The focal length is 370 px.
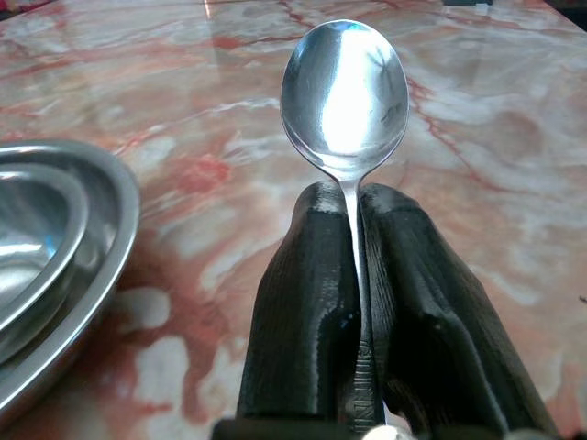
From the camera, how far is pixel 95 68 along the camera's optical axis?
0.39 meters

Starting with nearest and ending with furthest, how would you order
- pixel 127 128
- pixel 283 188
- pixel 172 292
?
pixel 172 292
pixel 283 188
pixel 127 128

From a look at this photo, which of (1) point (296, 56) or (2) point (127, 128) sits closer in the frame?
(1) point (296, 56)

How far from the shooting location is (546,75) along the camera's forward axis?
308 millimetres

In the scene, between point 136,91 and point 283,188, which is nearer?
point 283,188

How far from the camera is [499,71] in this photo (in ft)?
1.06

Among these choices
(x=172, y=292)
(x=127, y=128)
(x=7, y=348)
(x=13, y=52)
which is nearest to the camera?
(x=7, y=348)

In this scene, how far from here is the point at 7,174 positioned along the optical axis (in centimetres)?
15.4

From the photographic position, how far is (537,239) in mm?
176

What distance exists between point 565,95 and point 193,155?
0.28m

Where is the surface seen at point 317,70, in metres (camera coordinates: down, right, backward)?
(-0.044, 0.007, -0.115)

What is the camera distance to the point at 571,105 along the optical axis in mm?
268

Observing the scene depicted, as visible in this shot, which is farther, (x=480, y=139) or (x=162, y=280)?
(x=480, y=139)

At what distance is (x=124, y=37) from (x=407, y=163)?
41.4cm

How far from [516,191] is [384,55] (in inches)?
5.20

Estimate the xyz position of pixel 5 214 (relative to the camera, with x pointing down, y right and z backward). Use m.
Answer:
(0.000, -0.127, -0.162)

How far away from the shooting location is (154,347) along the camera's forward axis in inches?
5.68

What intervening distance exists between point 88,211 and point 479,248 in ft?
0.55

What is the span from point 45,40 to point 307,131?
1.712 feet

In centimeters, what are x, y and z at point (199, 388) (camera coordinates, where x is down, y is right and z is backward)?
(6.2, -3.4, -13.2)

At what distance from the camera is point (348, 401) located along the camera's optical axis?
63mm

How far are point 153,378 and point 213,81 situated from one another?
27.5cm

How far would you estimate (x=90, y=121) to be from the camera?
0.966 ft
